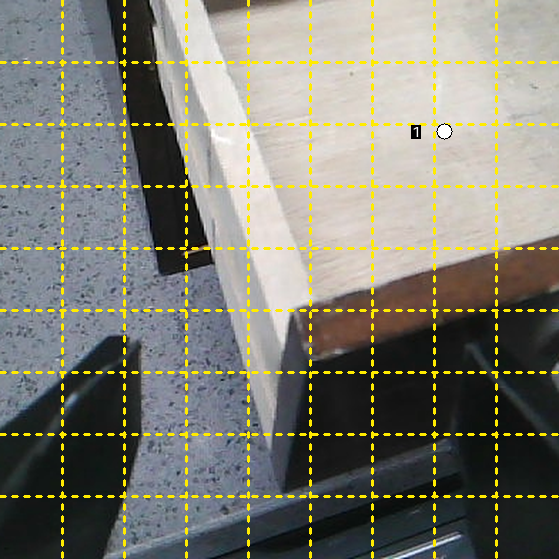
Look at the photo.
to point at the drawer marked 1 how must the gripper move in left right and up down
Translate 5.0 cm to the right and 0.6 cm up.
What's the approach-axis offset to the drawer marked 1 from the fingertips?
13.1 cm forward.
